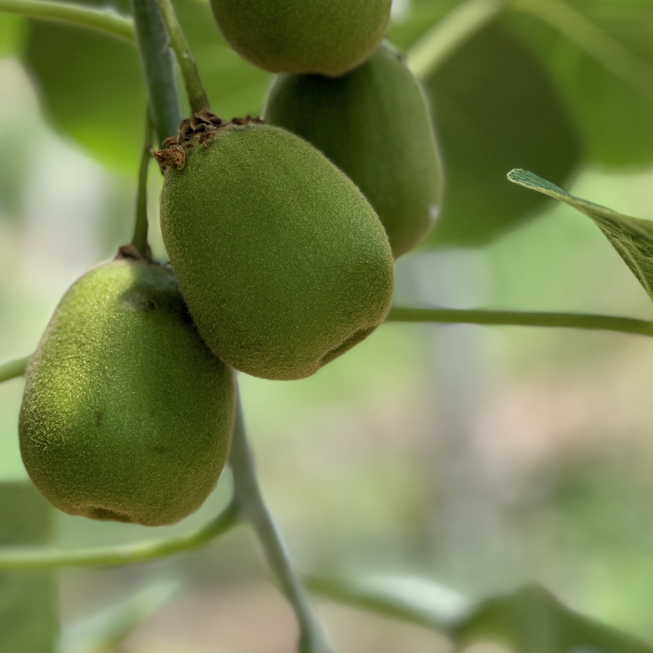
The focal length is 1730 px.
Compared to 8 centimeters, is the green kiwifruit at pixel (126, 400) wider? no
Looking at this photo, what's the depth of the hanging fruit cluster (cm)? 35 centimeters
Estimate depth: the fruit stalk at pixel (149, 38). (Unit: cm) 42 centimeters
